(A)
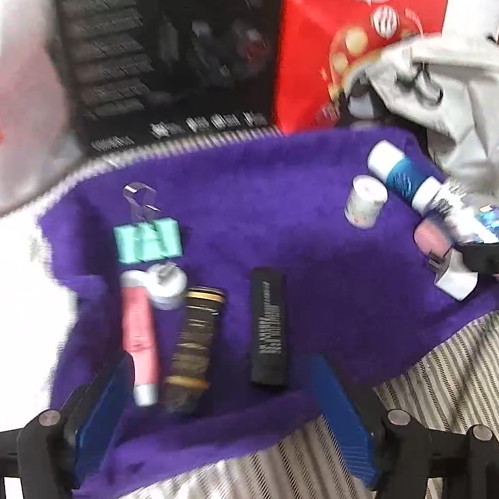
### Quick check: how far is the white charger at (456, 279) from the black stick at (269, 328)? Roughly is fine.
15cm

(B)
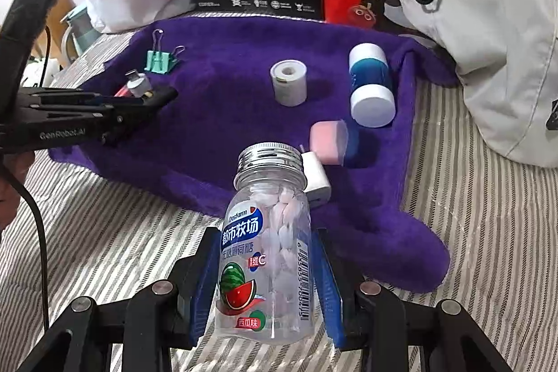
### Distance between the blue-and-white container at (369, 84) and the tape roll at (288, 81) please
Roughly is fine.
6cm

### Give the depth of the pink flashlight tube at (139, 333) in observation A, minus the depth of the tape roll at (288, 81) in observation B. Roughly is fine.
-4cm

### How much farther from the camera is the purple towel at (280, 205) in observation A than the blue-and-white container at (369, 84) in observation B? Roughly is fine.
6cm

